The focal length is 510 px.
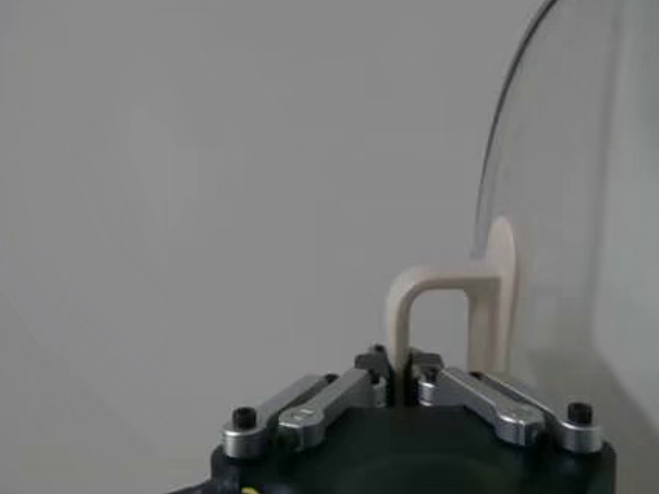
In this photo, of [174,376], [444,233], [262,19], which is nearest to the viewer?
[262,19]

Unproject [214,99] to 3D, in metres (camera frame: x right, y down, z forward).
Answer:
(-0.118, -0.154, 0.534)

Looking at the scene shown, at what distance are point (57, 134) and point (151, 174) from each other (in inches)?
4.26

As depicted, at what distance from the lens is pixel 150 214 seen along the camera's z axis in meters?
0.578

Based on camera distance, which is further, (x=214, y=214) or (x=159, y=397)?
(x=159, y=397)

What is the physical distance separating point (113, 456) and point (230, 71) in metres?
0.509

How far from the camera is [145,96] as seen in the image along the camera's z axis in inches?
21.30

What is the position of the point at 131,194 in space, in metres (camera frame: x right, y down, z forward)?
(-0.216, -0.058, 0.574)

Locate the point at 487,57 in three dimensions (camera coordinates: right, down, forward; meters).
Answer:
(0.160, -0.191, 0.496)

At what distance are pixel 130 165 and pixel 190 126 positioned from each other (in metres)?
0.081

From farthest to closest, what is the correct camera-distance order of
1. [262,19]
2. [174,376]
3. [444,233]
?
[174,376]
[444,233]
[262,19]

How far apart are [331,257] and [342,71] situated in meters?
0.199

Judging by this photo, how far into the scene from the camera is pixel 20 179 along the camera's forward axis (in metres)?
0.586

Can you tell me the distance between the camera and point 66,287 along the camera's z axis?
0.617 m

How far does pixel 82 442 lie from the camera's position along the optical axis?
0.679m

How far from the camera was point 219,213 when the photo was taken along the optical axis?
569 mm

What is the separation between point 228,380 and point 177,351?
0.230 ft

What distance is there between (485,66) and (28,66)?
476 mm

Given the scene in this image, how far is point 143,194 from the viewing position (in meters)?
0.572

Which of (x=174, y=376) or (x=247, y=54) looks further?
(x=174, y=376)

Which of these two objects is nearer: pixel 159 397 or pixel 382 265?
pixel 382 265

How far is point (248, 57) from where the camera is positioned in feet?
1.700

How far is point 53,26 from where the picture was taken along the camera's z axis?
534 millimetres
